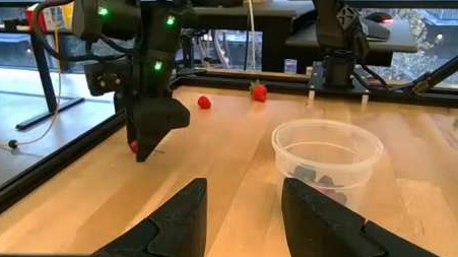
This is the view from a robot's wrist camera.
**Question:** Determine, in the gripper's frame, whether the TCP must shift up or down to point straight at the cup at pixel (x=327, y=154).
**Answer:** down

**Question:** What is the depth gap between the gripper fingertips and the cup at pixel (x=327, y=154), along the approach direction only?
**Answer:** 25.7 cm

